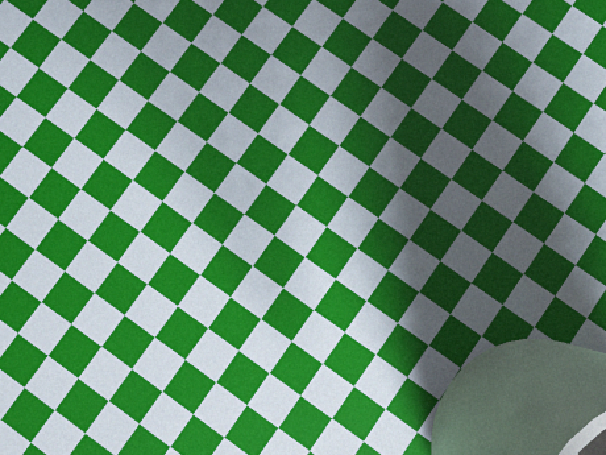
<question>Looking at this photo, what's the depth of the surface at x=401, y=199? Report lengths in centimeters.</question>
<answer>Close to 19.7 cm.</answer>
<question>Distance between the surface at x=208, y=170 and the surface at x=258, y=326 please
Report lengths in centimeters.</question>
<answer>The distance is about 6.3 cm.</answer>
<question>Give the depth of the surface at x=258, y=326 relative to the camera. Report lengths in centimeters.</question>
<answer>Close to 19.4 cm.</answer>
